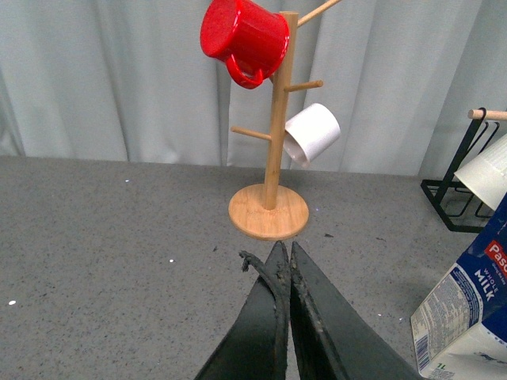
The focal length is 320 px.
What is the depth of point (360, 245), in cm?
47.6
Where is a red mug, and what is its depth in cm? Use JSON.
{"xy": [242, 35], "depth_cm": 30.3}
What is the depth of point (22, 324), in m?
0.345
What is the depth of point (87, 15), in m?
0.479
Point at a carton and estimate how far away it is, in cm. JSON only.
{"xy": [468, 317], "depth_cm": 28.0}
